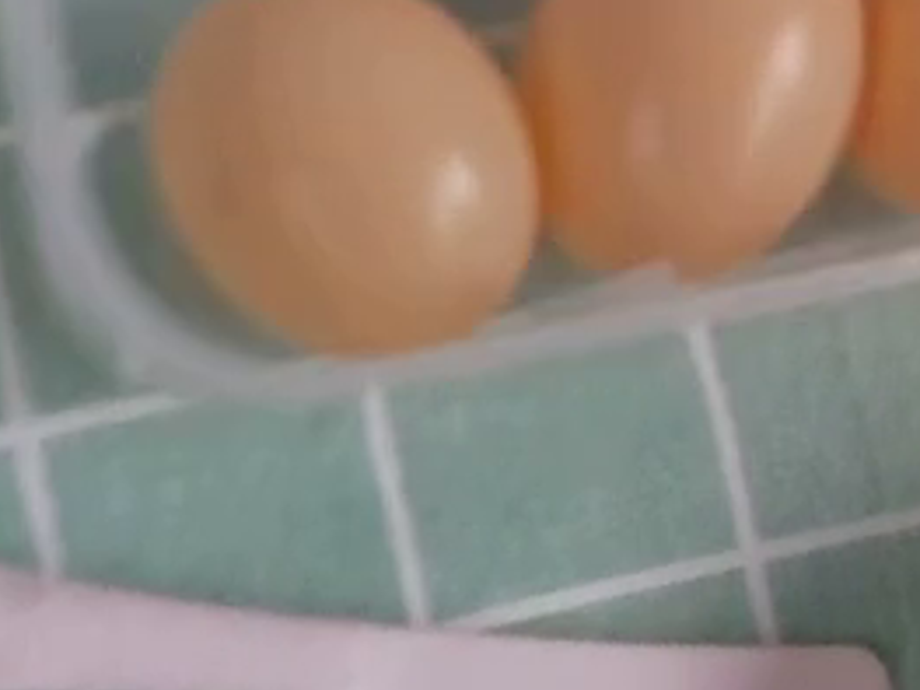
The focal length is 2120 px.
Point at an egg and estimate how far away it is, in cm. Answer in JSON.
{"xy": [694, 36], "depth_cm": 25.8}
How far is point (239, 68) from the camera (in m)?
0.256
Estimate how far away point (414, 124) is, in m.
0.250
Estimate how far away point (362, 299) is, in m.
0.253
